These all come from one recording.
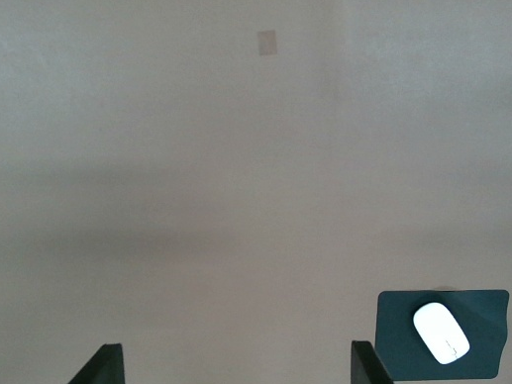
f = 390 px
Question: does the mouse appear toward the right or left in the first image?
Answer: right

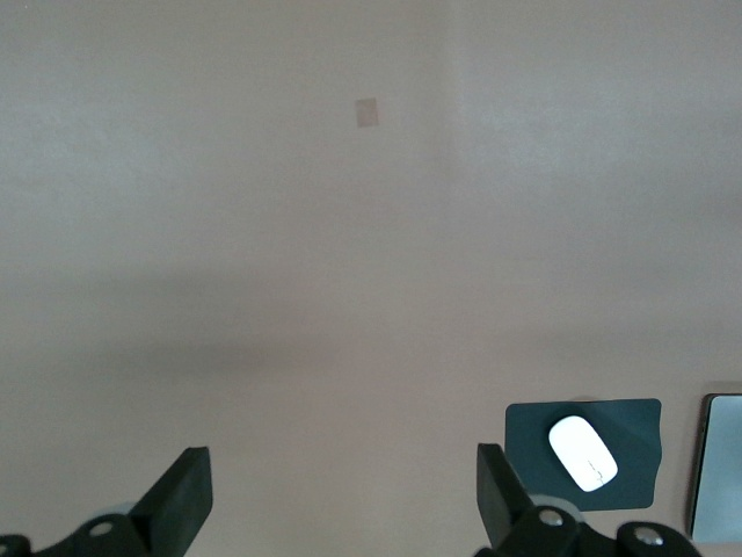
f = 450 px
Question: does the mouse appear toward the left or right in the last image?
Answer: right

